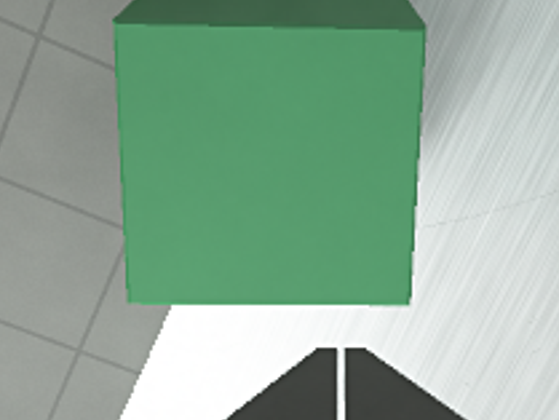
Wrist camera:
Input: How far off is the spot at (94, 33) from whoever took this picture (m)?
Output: 0.259 m.
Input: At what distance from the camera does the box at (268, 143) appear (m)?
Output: 0.204 m.
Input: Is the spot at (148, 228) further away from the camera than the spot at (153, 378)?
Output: No.
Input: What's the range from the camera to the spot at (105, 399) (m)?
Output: 0.299 m.
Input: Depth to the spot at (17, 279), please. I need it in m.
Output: 0.285 m.
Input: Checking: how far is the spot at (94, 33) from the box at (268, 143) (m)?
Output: 0.080 m.
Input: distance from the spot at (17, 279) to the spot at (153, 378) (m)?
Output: 0.050 m.
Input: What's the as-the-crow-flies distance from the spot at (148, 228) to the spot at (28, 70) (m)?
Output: 0.077 m.
